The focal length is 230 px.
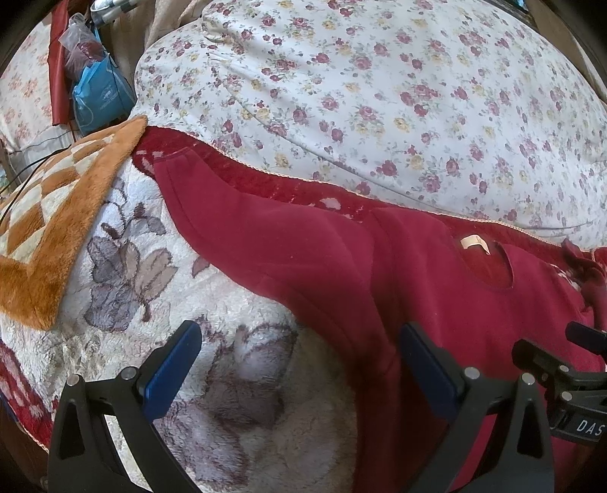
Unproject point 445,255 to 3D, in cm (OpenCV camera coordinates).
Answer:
(15.1, 0.1, 20.8)

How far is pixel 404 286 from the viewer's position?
0.156 metres

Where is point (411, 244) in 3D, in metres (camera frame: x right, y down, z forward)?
(0.095, -0.009, 0.184)

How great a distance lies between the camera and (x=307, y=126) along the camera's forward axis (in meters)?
0.340

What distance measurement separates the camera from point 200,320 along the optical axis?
17.8 cm

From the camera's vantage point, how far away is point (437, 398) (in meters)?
0.065

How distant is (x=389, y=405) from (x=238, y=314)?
0.131m

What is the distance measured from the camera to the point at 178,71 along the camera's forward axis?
0.355 metres

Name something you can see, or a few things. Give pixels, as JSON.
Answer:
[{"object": "orange-and-cream checked furry mat", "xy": [49, 228]}]

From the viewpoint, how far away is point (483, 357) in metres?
0.127

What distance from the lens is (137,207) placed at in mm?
233

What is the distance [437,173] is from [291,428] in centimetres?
38.4

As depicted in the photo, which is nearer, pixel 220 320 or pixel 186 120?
pixel 220 320

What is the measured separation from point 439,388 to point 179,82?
2.029 ft

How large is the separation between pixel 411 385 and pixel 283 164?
0.360 m

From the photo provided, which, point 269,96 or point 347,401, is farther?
point 269,96

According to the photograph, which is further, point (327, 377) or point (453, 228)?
point (453, 228)

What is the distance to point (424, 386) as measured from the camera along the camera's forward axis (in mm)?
76
